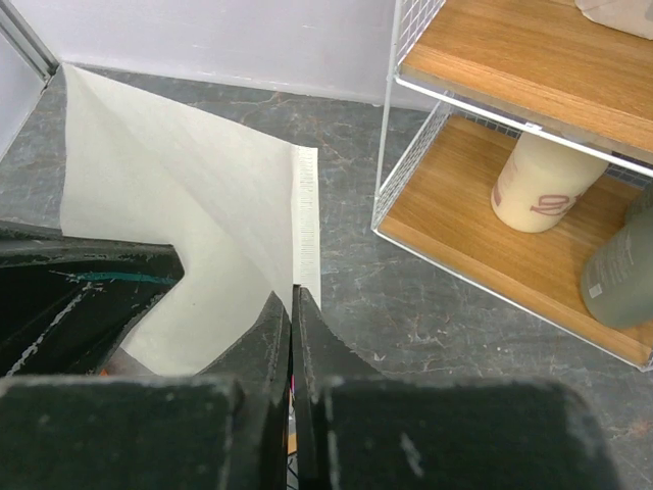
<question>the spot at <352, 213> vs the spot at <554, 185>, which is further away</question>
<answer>The spot at <352, 213>.</answer>
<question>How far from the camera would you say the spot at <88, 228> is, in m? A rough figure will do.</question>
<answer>0.13m.</answer>
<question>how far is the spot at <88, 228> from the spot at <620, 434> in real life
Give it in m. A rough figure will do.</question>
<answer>0.49m.</answer>
